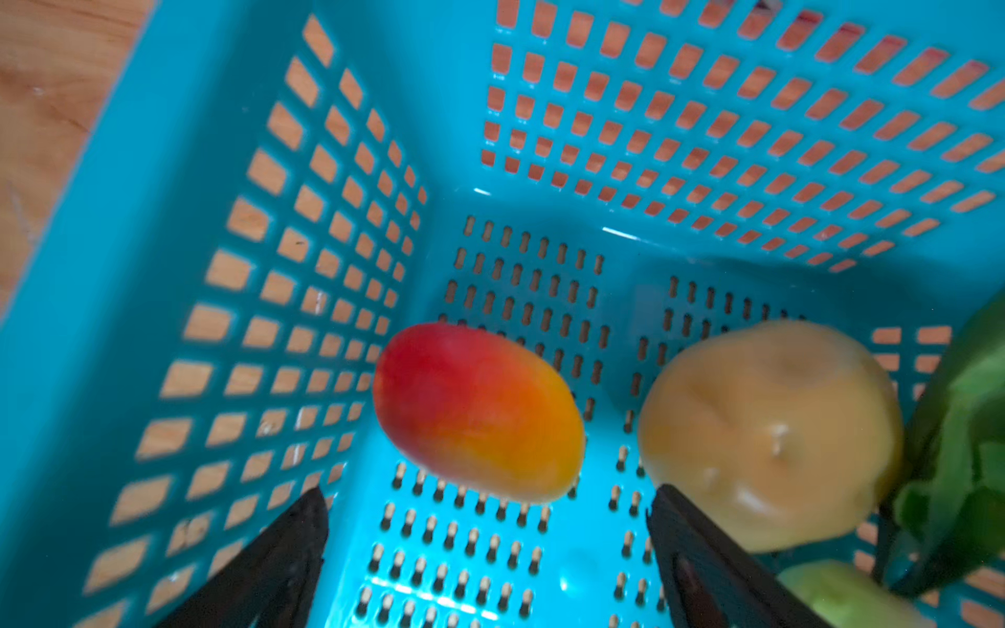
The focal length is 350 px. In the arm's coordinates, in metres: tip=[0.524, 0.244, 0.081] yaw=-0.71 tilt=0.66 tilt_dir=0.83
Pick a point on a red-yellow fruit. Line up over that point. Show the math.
Red-yellow fruit: at (472, 404)
Where the gripper would land: (485, 483)
Gap right in the picture ≈ -0.004 m
Gap up in the picture ≈ 0.023 m
Picture right, in the arm's axes = (cos(yaw), sin(yaw)) = (cos(-0.71), sin(-0.71)) = (0.758, -0.652)
Picture up, in the arm's axes = (-sin(yaw), cos(yaw)) = (0.652, 0.758)
Move = gap right * picture right + gap up * picture up = -0.004 * (0.758, -0.652) + 0.023 * (0.652, 0.758) = (0.012, 0.020) m
New position = tip + move = (0.524, 0.244) + (0.012, 0.020) = (0.536, 0.264) m
Distance to move = sqrt(0.012^2 + 0.020^2) = 0.023 m
Lined up to begin with (within 0.02 m)? 0.023 >= 0.02, so no
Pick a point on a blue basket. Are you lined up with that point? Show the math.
Blue basket: at (612, 179)
Where the gripper would land: (485, 483)
Gap right in the picture ≈ 0.053 m
Gap up in the picture ≈ 0.105 m
Picture right, in the arm's axes = (cos(yaw), sin(yaw)) = (cos(-0.71), sin(-0.71)) = (0.758, -0.652)
Picture up, in the arm's axes = (-sin(yaw), cos(yaw)) = (0.652, 0.758)
Move = gap right * picture right + gap up * picture up = 0.053 * (0.758, -0.652) + 0.105 * (0.652, 0.758) = (0.109, 0.045) m
New position = tip + move = (0.524, 0.244) + (0.109, 0.045) = (0.633, 0.289) m
Distance to move = sqrt(0.109^2 + 0.045^2) = 0.118 m
Lined up (within 0.02 m)? 0.118 >= 0.02, so no
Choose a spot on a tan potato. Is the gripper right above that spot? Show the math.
Tan potato: at (772, 430)
Where the gripper would land: (485, 483)
Gap right in the picture ≈ 0.088 m
Gap up in the picture ≈ 0.015 m
Picture right, in the arm's axes = (cos(yaw), sin(yaw)) = (cos(-0.71), sin(-0.71)) = (0.758, -0.652)
Picture up, in the arm's axes = (-sin(yaw), cos(yaw)) = (0.652, 0.758)
Move = gap right * picture right + gap up * picture up = 0.088 * (0.758, -0.652) + 0.015 * (0.652, 0.758) = (0.076, -0.046) m
New position = tip + move = (0.524, 0.244) + (0.076, -0.046) = (0.600, 0.198) m
Distance to move = sqrt(0.076^2 + (-0.046)^2) = 0.089 m
Lined up (within 0.02 m)? 0.089 >= 0.02, so no
